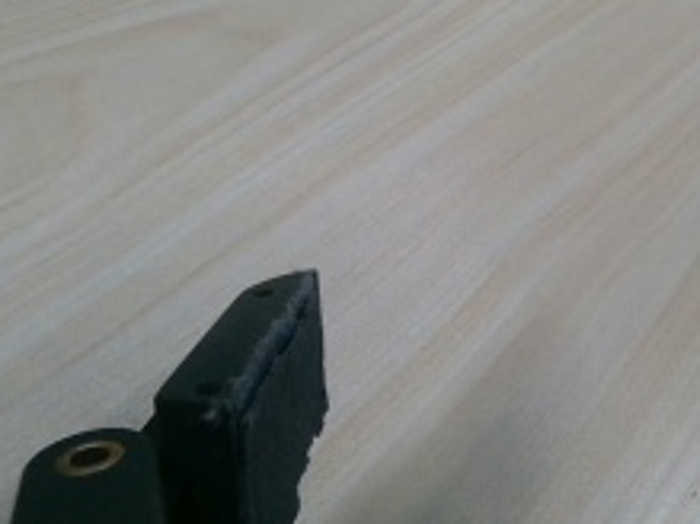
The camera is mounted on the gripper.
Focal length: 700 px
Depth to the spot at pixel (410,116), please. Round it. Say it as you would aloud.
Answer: Eight inches.
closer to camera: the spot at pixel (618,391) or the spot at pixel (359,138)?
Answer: The spot at pixel (618,391).
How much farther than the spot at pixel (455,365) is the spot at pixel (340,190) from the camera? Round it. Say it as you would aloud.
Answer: One inch.
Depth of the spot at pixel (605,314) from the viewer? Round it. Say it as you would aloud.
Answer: Seven inches.
